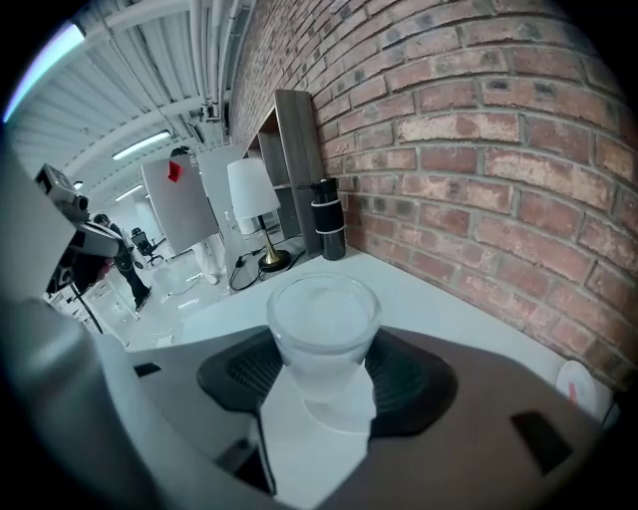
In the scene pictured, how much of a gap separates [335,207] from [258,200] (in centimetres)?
22.7

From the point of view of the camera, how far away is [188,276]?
96.12 inches

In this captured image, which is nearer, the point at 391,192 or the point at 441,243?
the point at 441,243

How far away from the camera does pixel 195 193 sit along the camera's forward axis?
1.14 m

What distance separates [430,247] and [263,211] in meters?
0.45

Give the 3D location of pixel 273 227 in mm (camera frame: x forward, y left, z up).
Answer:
(968, 322, 173)

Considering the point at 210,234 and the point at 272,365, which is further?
the point at 210,234

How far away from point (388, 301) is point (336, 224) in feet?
0.82

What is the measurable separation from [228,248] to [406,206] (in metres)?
0.90

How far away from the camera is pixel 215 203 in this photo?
1296mm

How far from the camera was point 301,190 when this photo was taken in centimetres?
49.7

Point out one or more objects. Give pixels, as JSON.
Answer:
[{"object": "frosted glass cup", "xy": [324, 320]}]

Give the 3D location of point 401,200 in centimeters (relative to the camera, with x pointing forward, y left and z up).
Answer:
(32.2, -18.6, 12.5)

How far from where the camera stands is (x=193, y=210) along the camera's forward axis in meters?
1.15

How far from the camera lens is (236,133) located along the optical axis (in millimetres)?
1675

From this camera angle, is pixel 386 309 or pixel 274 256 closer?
pixel 386 309

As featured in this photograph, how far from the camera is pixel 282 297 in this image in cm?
8.2

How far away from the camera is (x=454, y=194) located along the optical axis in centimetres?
21.7
